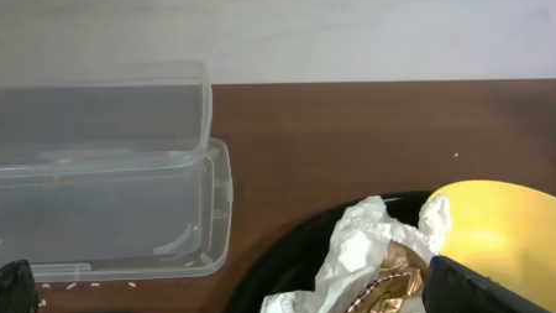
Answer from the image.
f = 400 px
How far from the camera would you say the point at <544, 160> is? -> ~46.3 cm
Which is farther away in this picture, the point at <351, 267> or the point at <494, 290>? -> The point at <351, 267>
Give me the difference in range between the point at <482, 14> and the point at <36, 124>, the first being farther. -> ~17.6 cm
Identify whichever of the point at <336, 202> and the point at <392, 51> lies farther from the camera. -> The point at <392, 51>
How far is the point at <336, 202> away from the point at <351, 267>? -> ~12.7 cm
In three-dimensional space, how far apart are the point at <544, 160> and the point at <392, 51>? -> ~25.0 cm
